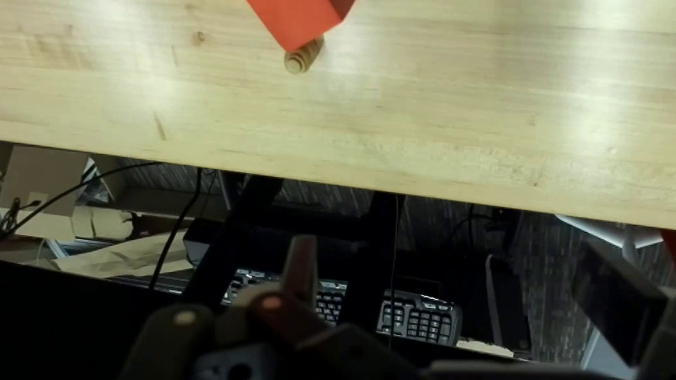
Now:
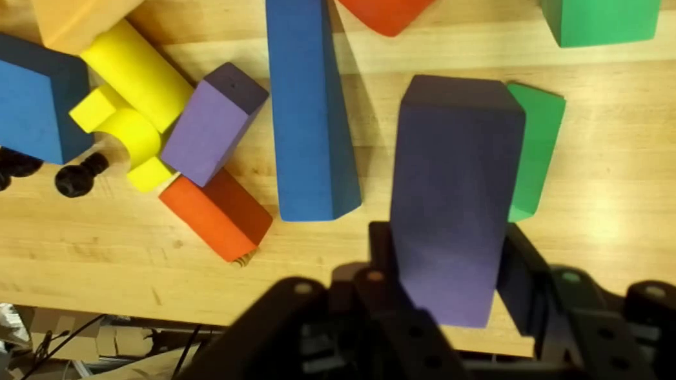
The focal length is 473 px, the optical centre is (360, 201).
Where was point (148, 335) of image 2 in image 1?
[127, 219]
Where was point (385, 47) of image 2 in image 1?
out of view
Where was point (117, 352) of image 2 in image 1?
[94, 234]
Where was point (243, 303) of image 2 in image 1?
[285, 140]
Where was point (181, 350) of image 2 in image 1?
[166, 235]
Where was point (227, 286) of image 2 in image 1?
[266, 112]
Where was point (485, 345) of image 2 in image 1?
[624, 212]
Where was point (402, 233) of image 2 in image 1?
moved
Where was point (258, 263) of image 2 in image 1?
[319, 75]
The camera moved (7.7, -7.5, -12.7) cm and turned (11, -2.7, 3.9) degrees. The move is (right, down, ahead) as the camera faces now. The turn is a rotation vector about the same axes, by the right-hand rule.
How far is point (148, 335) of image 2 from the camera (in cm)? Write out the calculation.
In image 1: (127, 219)
Lens distortion: small
Corrected for the turn = (127, 219) rotated by (-11, 2.7, -3.9) degrees = (153, 326)
Shift in y = 326 - 335 = -9 px, too small to triangulate
Estimated depth ≈ 211.0 cm
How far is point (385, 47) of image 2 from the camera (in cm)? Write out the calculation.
In image 1: out of view, so can't triangulate
Estimated depth ≈ 29.5 cm
